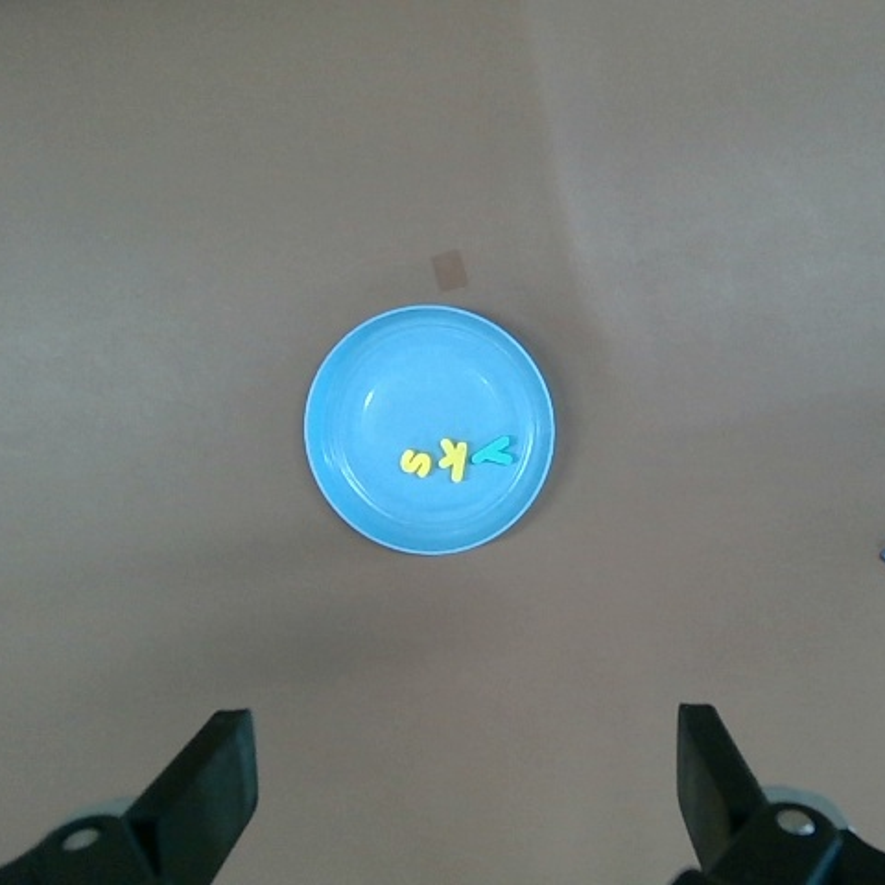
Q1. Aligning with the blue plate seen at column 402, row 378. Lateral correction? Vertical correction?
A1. 0.08 metres left, 0.08 metres up.

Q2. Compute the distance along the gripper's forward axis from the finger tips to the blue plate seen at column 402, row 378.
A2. 0.43 metres.

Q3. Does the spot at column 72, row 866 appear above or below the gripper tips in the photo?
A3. Below.

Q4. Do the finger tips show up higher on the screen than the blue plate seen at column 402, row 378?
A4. No.

